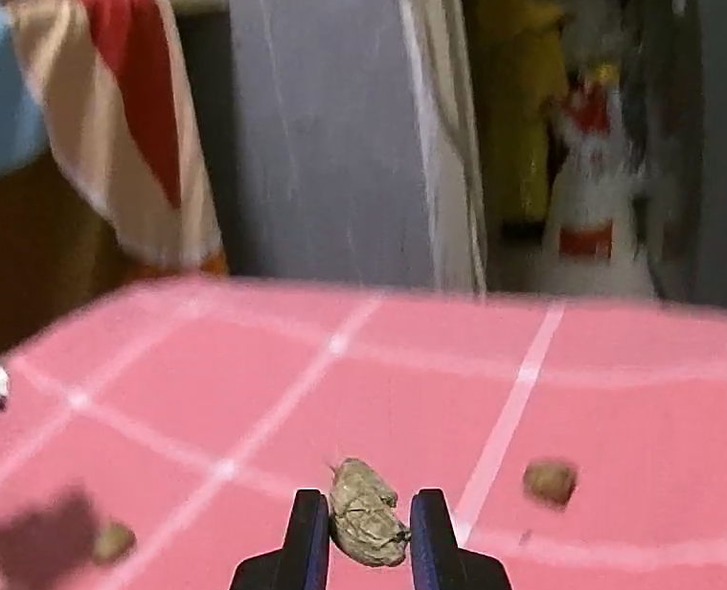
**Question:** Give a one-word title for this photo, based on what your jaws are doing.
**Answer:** Grasping

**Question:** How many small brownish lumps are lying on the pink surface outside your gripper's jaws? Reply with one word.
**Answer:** Two

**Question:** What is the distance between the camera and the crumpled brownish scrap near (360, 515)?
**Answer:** Maybe 11.9 centimeters.

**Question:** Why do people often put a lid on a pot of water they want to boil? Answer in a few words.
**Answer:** To heat it faster

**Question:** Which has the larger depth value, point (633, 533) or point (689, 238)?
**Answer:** Point (689, 238) is further.

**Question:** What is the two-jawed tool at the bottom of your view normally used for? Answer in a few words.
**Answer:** Gripping and picking things up

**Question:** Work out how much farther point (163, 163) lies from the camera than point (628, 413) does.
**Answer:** by 31.0 centimeters

